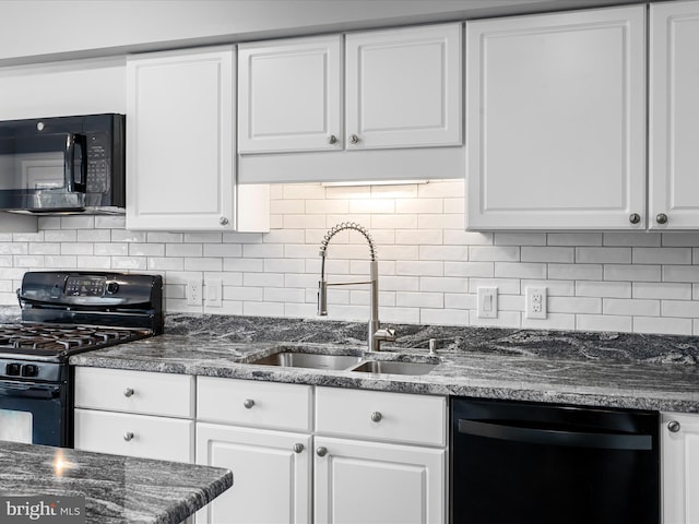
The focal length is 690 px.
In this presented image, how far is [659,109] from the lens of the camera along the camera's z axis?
217 centimetres

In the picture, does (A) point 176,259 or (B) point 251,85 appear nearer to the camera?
(B) point 251,85

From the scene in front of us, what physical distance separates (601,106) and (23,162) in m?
2.31

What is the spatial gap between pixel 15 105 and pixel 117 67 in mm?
533

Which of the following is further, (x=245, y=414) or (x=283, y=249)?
(x=283, y=249)

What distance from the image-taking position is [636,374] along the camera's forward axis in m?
2.25

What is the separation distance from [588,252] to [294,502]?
1378 millimetres

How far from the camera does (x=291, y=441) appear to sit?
2281mm

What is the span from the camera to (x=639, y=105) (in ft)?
7.19

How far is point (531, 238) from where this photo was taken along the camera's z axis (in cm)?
262

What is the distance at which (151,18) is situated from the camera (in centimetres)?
269

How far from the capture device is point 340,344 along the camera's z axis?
9.41 ft

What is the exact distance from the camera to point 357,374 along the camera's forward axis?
88.4 inches

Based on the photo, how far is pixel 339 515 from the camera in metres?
2.23

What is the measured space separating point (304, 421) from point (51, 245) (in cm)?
182

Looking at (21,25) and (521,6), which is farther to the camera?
(21,25)

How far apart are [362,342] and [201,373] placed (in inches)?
28.4

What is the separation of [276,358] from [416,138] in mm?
1067

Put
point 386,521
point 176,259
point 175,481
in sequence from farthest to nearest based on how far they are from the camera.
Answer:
point 176,259 > point 386,521 > point 175,481

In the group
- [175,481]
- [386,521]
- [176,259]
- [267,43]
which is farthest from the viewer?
[176,259]

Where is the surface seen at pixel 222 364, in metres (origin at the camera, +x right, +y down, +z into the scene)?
(-0.44, 0.36, 2.41)

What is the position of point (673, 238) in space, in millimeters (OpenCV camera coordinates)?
(1152, -84, 2461)

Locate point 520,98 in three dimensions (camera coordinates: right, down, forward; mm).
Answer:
(569, -544, 2303)
